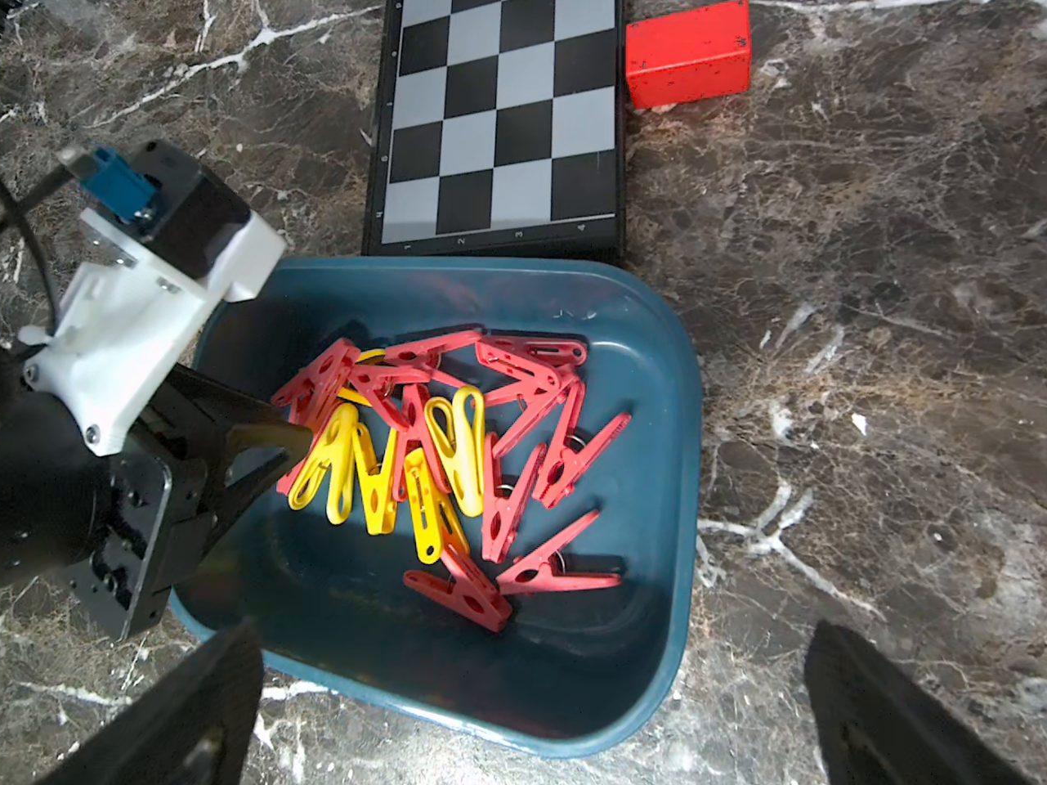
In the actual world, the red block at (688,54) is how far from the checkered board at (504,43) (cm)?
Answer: 10.0 cm
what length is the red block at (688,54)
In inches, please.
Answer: 2.3 in
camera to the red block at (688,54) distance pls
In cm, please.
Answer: 26.6 cm
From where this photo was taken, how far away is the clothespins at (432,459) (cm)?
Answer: 28.2 cm
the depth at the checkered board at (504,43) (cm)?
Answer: 30.3 cm
